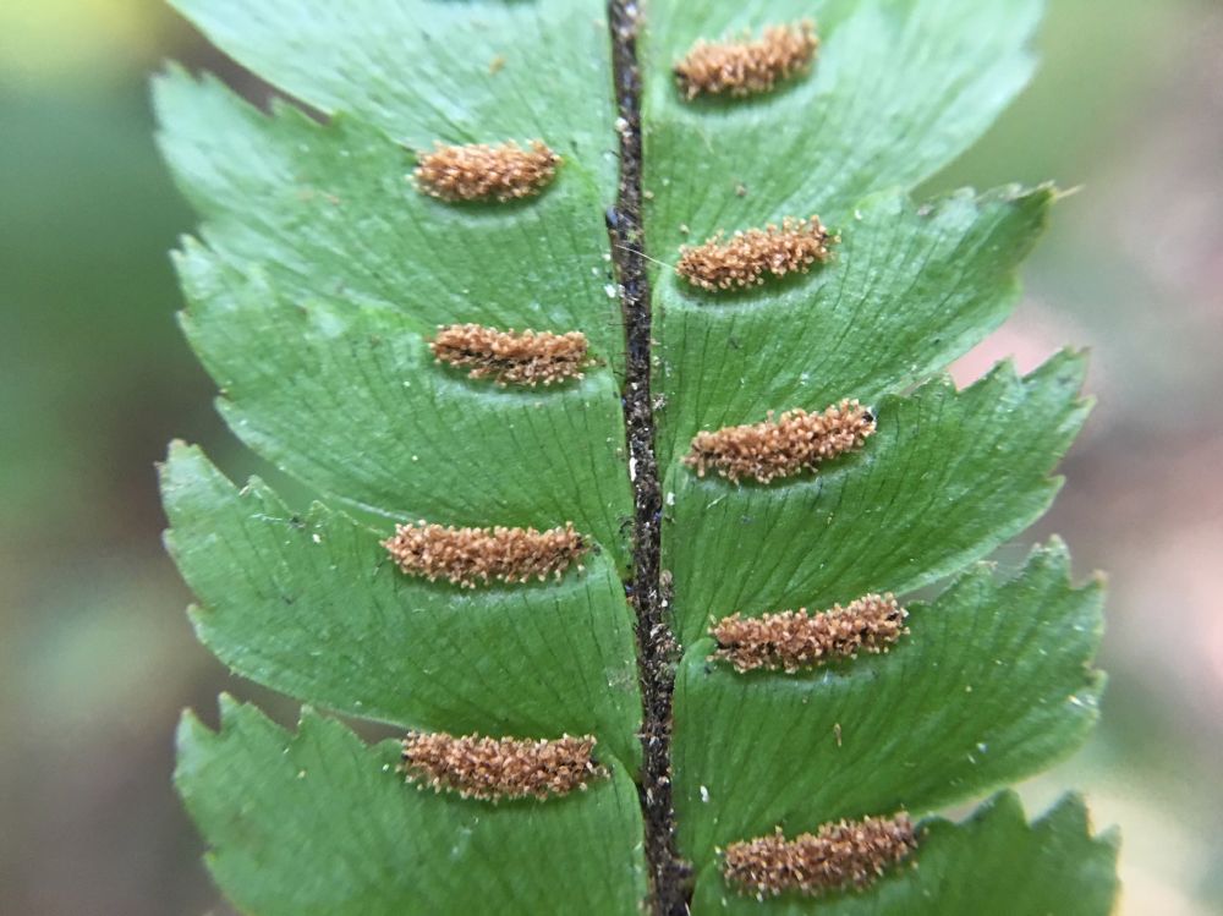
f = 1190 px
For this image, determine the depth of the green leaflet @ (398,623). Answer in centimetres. 2.5
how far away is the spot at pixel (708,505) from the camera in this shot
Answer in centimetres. 2.6
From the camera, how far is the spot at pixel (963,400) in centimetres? 2.5
